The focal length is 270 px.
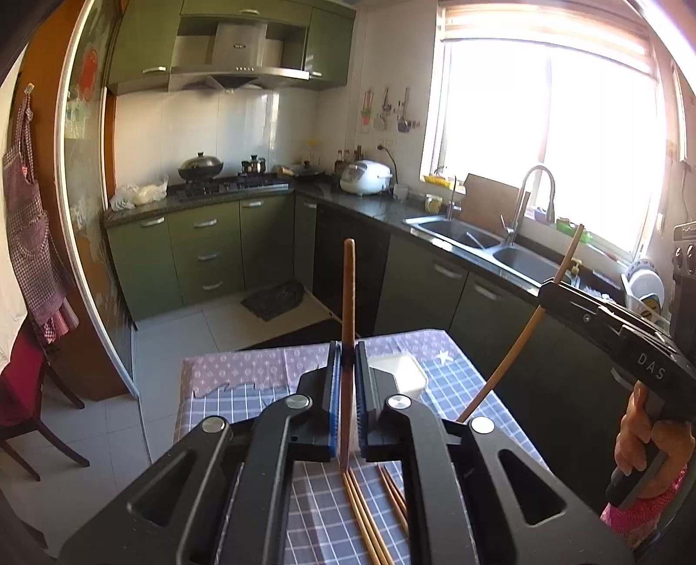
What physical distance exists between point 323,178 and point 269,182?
18.23 inches

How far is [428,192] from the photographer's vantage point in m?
1.565

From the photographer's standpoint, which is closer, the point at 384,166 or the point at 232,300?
the point at 384,166

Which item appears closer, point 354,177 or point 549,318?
point 549,318

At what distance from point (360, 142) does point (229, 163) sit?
1.040 meters

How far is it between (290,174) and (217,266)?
2.638 ft

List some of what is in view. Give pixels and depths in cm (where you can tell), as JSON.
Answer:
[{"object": "white container", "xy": [402, 373]}, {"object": "desk", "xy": [217, 404], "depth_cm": 40.1}]

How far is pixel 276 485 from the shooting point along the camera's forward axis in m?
0.048

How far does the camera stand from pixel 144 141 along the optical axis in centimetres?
129.2

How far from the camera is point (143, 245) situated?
1235 millimetres

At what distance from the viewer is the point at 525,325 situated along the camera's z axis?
0.739 meters

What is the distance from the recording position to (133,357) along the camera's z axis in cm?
117.5

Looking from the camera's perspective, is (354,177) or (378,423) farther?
(354,177)

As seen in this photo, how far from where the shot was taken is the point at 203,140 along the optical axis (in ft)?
5.239

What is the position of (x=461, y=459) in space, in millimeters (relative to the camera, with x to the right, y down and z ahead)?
(36, 55, 65)

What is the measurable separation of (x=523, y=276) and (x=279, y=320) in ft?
4.770

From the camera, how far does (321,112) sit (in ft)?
6.526

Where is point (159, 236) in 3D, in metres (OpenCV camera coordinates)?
(-1.094, -0.283, 1.284)
